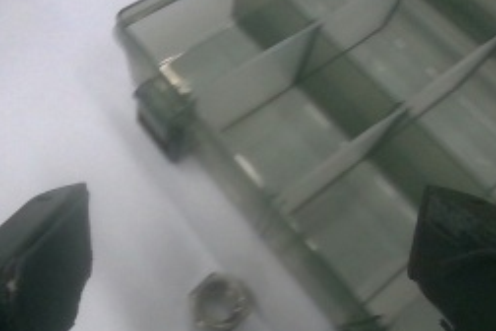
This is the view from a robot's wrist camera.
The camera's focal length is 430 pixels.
From where this photo was taken, how far away is the small metal hex nut? Answer: Roughly 16.5 centimetres.
Planning a pinch grasp: is the small metal hex nut narrower than the 5 centimetres finger gap? Answer: Yes.
